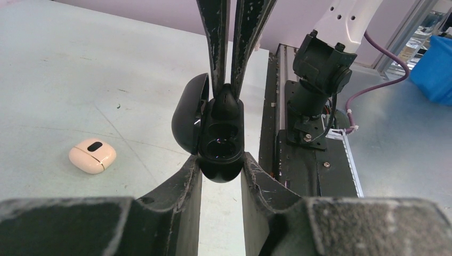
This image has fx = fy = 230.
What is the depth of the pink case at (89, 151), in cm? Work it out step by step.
Actual size: about 5.1 cm
Edges: (80, 142), (106, 169)
Apparent size = sqrt((106 - 80)^2 + (169 - 142)^2) = 37 px
Distance from the camera = focal length * actual size / apparent size = 230 * 5.1 / 37 = 31.7 cm
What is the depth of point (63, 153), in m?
0.31
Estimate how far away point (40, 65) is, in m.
0.44
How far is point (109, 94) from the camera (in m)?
0.41
